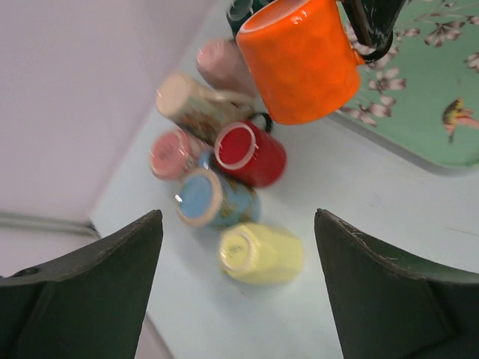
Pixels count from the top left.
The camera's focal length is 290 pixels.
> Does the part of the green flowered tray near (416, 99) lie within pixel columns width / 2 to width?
Yes.
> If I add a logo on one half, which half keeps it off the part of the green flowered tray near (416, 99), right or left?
Left.
